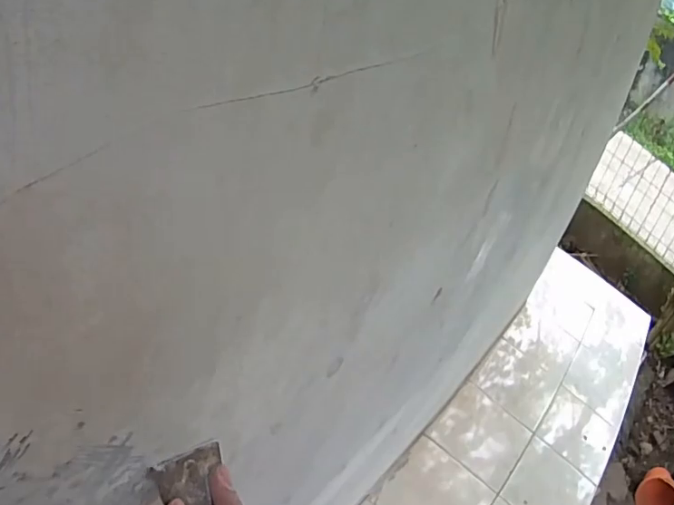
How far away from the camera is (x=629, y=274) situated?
4.599m

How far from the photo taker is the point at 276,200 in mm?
225

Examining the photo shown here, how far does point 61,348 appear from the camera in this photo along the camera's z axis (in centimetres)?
15.8

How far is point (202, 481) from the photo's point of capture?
0.290 metres

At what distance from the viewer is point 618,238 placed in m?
4.783

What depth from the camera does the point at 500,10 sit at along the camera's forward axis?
332 mm

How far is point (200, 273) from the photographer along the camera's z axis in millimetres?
205

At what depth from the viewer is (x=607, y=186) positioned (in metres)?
5.035

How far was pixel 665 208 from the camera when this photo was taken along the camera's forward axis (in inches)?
189.53
